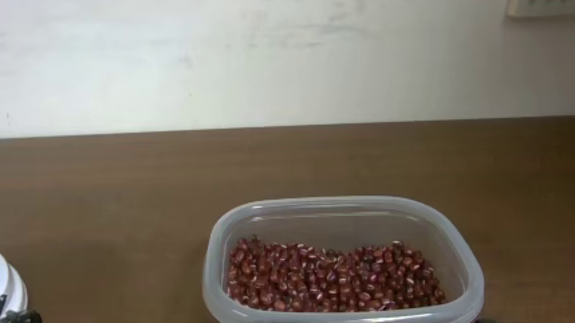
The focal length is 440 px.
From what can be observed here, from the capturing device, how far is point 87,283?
34.7 centimetres

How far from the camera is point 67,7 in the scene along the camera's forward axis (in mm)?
539

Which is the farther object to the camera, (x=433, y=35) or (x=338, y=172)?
(x=433, y=35)

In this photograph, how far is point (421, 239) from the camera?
0.309m

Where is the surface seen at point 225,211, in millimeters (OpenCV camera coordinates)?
(-64, 51, 443)

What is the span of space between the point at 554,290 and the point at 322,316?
0.223 metres

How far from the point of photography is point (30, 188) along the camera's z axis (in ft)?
1.588

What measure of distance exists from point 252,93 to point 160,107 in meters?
0.133

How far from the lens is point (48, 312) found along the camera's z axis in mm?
318

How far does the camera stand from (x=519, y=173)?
1.674 ft

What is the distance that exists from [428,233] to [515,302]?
0.097 meters

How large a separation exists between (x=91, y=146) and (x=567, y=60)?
0.664m

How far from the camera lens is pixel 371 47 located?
59.3cm

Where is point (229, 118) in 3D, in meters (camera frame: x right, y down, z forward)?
(-0.084, -0.061, 0.626)

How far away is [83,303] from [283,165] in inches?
10.91

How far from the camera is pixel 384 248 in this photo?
1.024ft

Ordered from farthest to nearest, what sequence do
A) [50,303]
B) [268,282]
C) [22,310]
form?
1. [50,303]
2. [22,310]
3. [268,282]

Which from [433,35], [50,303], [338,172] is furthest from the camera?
[433,35]

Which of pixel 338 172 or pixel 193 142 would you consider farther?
pixel 193 142

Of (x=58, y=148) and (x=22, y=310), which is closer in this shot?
(x=22, y=310)

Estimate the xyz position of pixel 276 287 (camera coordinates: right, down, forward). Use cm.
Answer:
(-0.7, 7.8, 26.8)

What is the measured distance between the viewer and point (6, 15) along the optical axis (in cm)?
53.7

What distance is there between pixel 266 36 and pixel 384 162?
223 millimetres
